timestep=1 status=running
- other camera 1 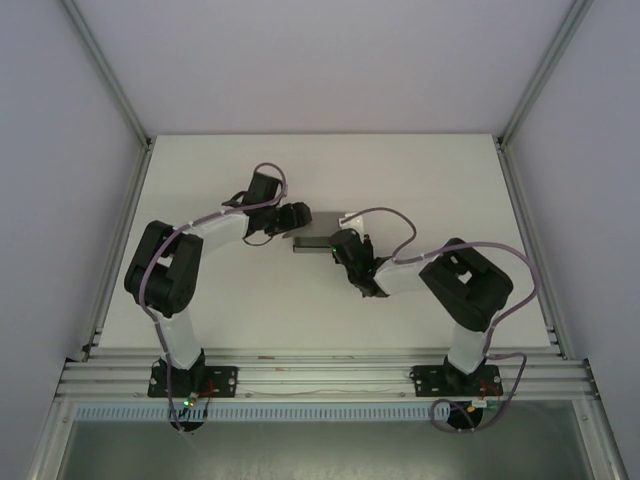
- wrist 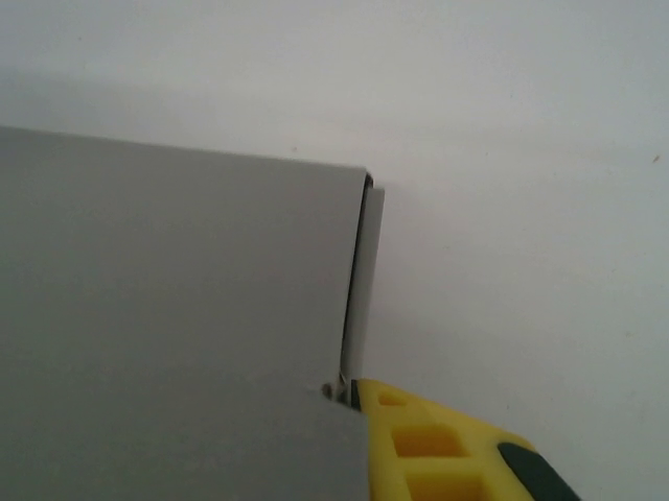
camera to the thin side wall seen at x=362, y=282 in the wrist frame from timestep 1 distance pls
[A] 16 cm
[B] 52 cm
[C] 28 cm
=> [A]
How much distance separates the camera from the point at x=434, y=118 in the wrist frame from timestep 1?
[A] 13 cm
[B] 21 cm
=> [B]
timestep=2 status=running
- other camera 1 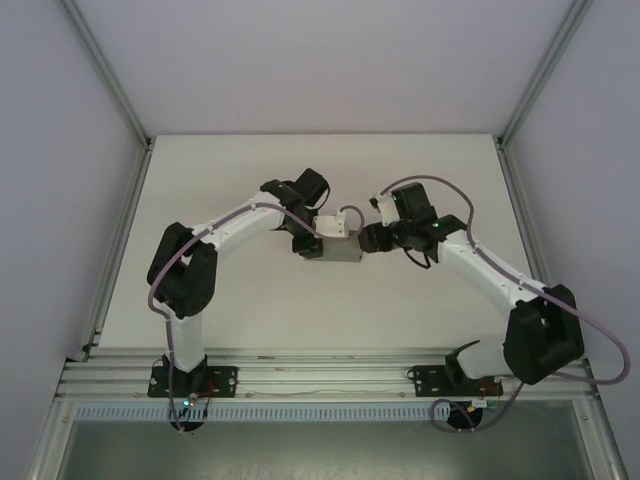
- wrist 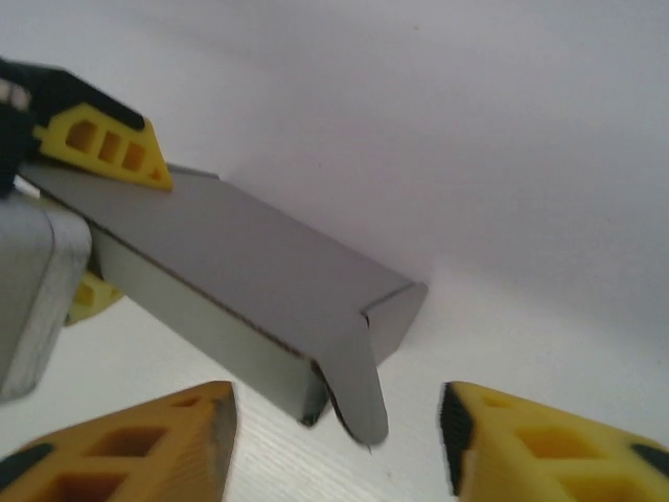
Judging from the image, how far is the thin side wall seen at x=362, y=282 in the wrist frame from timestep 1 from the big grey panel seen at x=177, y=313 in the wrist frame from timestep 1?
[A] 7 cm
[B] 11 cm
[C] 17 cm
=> [A]
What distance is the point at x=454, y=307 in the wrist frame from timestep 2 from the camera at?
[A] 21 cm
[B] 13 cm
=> [A]
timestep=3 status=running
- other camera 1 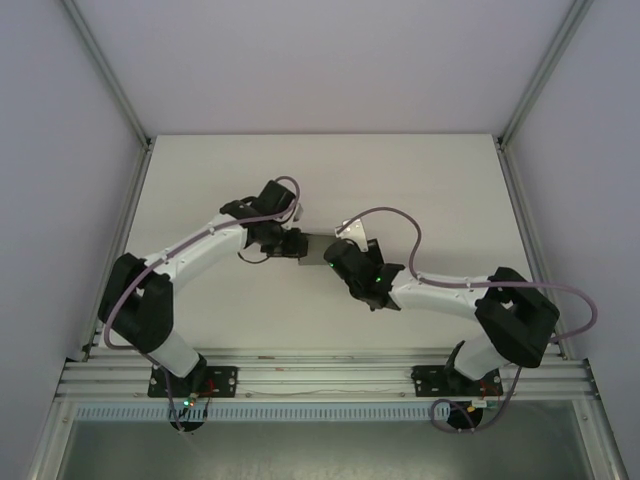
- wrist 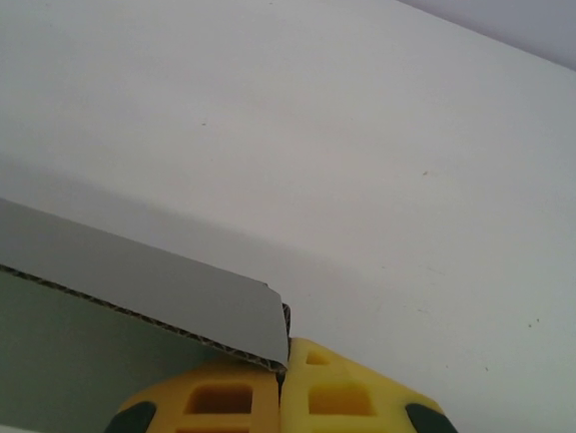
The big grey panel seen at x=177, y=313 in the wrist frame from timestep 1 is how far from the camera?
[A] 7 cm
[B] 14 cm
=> [B]
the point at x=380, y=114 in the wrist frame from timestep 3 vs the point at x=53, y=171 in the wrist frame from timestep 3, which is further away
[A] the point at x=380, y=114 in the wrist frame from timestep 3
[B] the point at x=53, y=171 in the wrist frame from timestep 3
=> [A]
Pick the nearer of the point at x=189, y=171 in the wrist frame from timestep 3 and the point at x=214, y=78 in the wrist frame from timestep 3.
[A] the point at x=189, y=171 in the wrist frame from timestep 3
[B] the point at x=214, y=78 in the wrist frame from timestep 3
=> [A]
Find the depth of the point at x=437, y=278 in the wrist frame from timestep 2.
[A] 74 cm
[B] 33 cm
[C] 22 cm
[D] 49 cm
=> [C]
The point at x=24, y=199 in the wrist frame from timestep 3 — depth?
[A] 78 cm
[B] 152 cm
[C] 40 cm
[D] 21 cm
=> [D]
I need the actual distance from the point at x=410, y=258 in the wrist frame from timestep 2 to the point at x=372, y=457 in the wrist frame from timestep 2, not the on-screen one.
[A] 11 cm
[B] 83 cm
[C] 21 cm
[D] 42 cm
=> [A]
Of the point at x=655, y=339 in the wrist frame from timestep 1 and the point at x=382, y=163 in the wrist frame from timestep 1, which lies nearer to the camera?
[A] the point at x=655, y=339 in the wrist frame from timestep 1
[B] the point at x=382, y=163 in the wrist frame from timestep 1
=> [A]
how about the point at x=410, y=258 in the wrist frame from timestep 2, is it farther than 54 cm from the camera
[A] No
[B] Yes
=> [A]
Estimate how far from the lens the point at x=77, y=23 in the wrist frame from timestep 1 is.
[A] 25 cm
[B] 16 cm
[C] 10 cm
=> [A]
